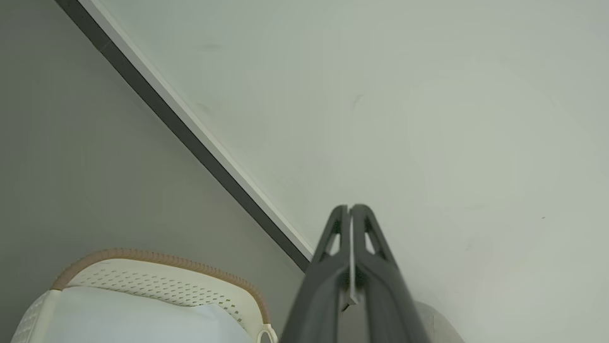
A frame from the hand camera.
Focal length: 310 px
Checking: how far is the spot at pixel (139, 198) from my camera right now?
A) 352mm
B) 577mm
B) 577mm

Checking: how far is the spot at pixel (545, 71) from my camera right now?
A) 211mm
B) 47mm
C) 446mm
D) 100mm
C) 446mm

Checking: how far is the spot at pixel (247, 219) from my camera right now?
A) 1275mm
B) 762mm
B) 762mm

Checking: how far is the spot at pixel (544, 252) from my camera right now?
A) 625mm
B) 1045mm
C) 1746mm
A) 625mm

